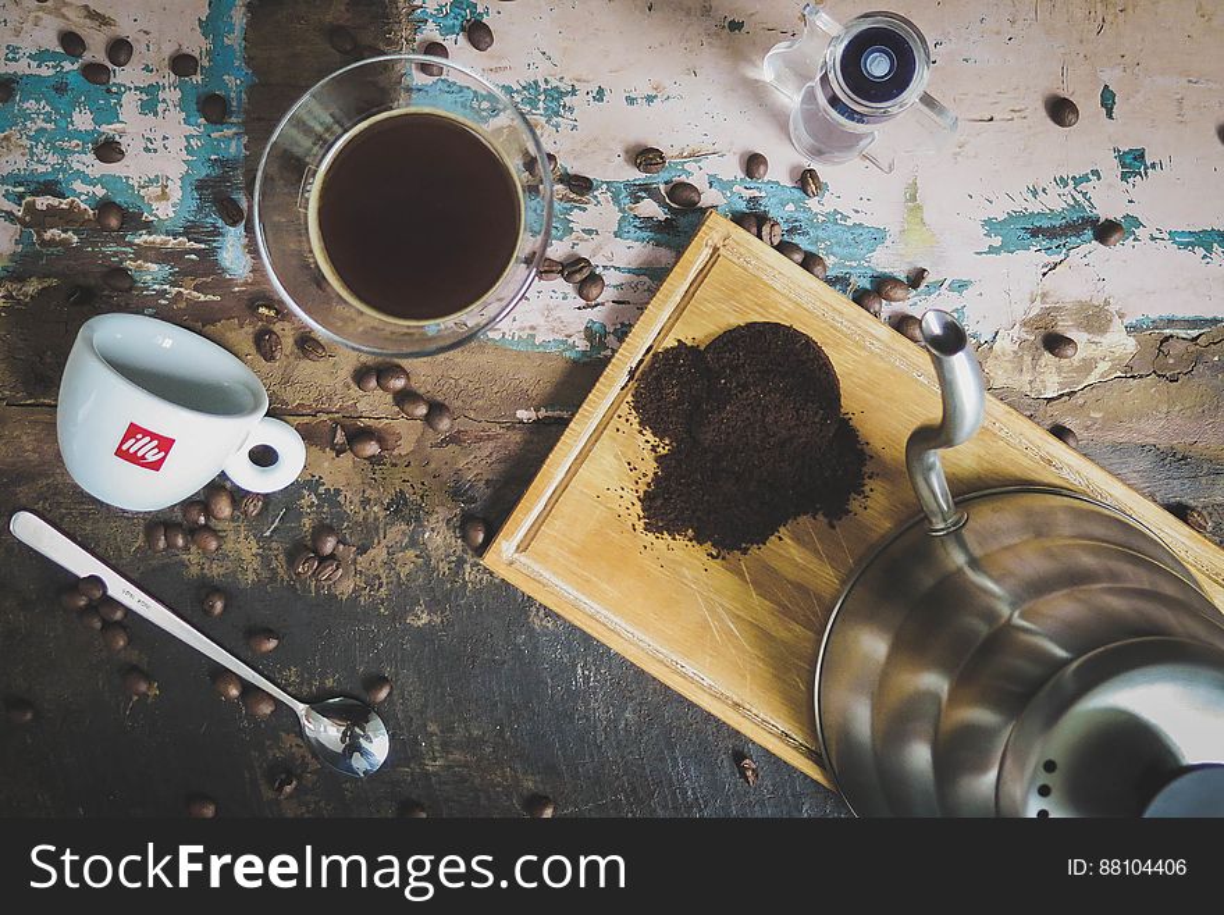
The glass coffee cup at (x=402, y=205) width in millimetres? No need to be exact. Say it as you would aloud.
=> Ninety-two millimetres
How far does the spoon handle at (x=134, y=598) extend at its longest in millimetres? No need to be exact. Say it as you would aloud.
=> One hundred fourteen millimetres
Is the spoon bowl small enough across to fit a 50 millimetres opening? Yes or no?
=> Yes
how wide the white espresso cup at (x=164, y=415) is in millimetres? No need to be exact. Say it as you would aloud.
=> Fifty-five millimetres
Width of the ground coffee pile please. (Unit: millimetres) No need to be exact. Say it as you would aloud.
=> Seventy-seven millimetres
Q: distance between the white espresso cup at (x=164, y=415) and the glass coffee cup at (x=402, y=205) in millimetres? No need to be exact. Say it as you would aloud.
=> Ninety-five millimetres
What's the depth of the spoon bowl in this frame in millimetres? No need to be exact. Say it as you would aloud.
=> Four hundred seventy-two millimetres
